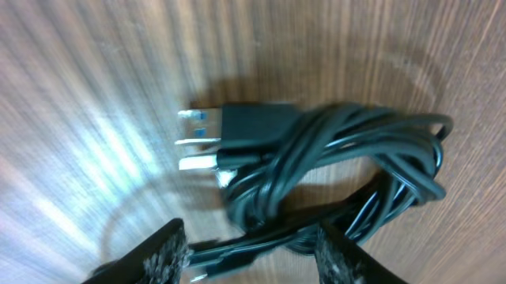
How far do the arm's fingertips sit from the black USB plug @ (247, 127)? Answer in a sentence.
That's about 4.0 centimeters.
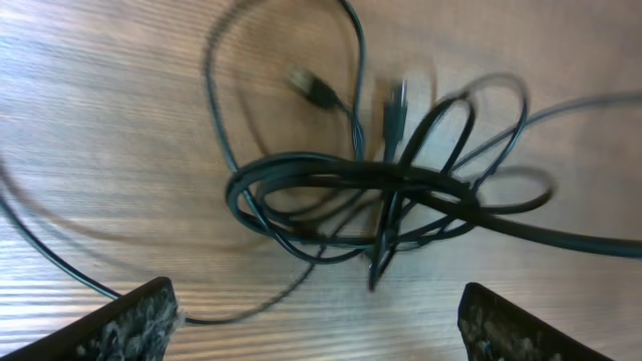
How far do the arm's fingertips sit from the black USB plug @ (313, 88)? Answer in a sentence.
That's about 13.5 centimeters.
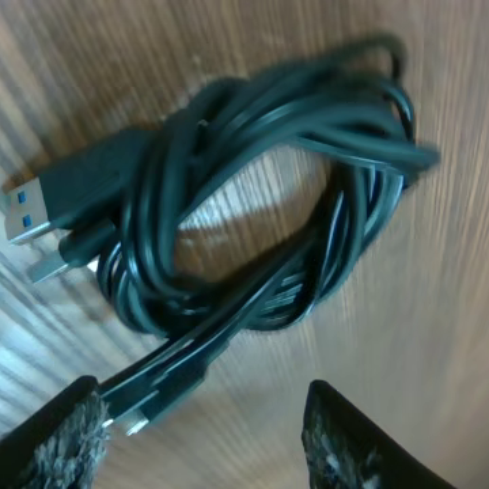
How far do the arm's fingertips sit from the black USB plug @ (72, 196)? Answer in a sentence.
That's about 5.4 centimeters.
